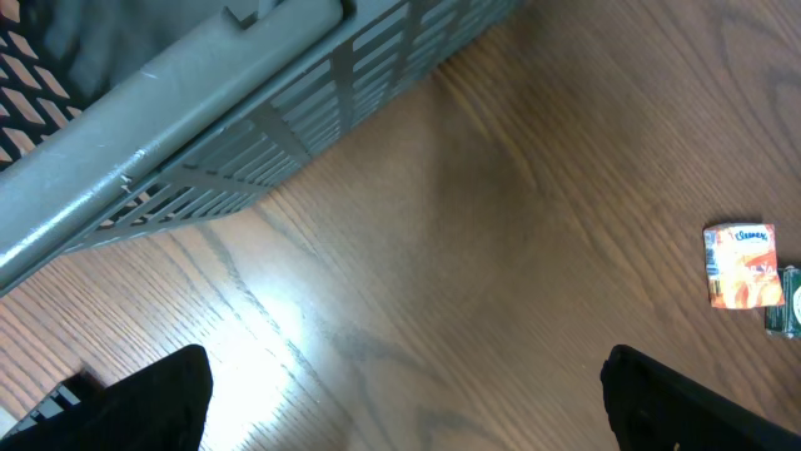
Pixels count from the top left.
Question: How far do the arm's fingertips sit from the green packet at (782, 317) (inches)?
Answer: The gap between the jaw tips and the green packet at (782, 317) is about 17.6 in.

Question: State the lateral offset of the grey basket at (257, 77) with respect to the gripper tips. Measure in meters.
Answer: Lining my fingers up with the grey basket at (257, 77) takes a sideways move of 0.040 m left.

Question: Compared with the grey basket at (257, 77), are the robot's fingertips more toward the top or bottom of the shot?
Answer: The robot's fingertips are closer to the bottom edge than the grey basket at (257, 77).

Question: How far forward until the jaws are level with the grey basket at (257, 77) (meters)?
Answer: The forward distance from the fingertips along the tool axis to the grey basket at (257, 77) is 0.049 m.

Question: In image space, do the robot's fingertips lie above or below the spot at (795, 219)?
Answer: The robot's fingertips appear below the spot at (795, 219) in the 2D image.

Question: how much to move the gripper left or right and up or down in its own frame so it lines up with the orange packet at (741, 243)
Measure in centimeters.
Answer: In gripper coordinates, pointing the fingers straight at the orange packet at (741, 243) calls for a shift of 29.8 cm right and 9.7 cm down.

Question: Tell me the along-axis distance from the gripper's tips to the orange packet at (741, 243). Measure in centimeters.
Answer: The approach depth from the fingertips to the orange packet at (741, 243) is about 24.2 cm.

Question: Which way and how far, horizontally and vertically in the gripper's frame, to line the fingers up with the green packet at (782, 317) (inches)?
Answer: The sideways and vertical offset from the gripper's axis to the green packet at (782, 317) is 13.7 in right and 6.5 in down.

